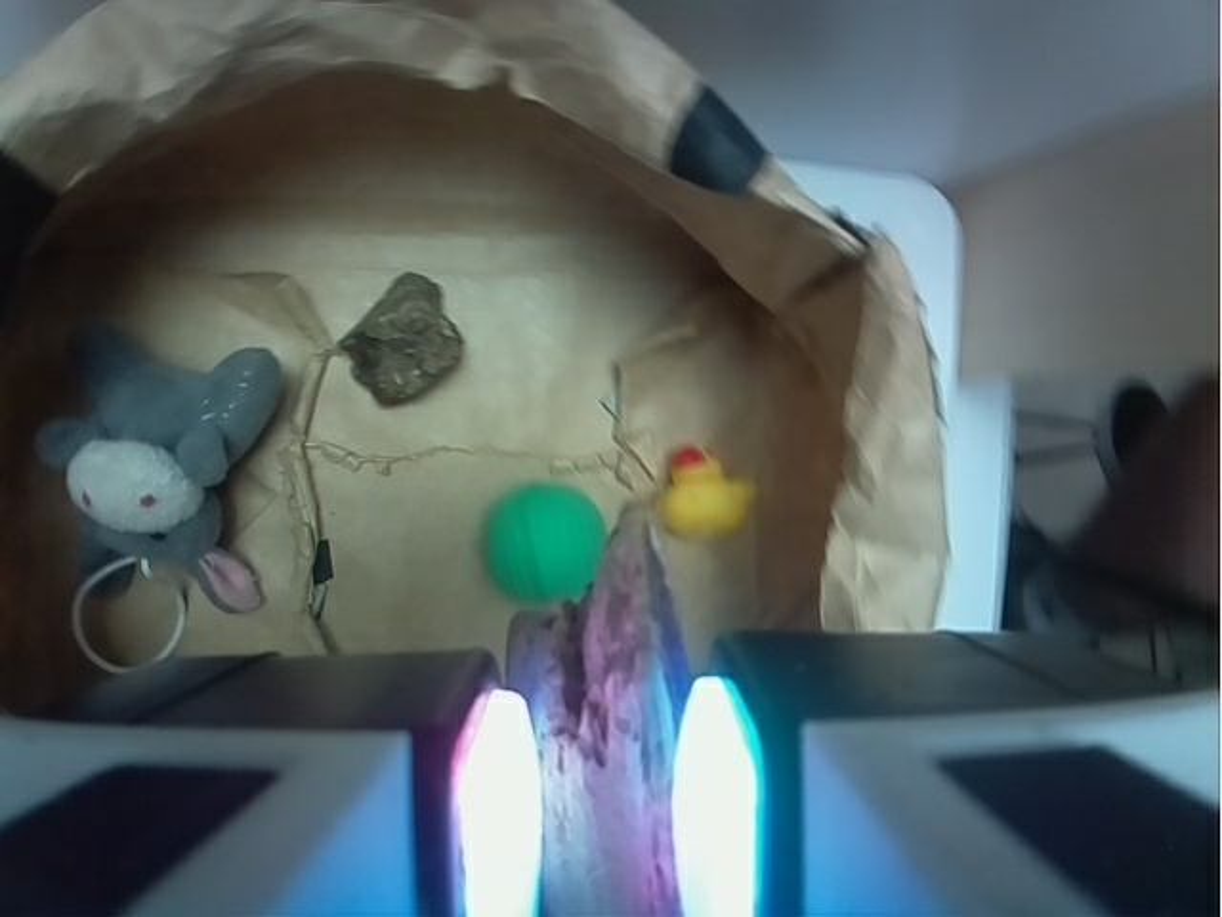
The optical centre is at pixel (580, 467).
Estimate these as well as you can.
[request] What is the position of the green ball expressed in the camera frame? Axes: x right, y up, z forward. Answer in m.
[reply] (-0.011, -0.020, 0.190)
[request] Determine the 3D coordinates of the dark rock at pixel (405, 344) in the camera frame, defined as x right, y up, z forward, and express them in m.
[reply] (-0.051, 0.036, 0.184)
[request] Using the camera axes x right, y up, z forward, what are the x, y, z coordinates of the yellow duck in m?
[reply] (0.042, -0.012, 0.210)
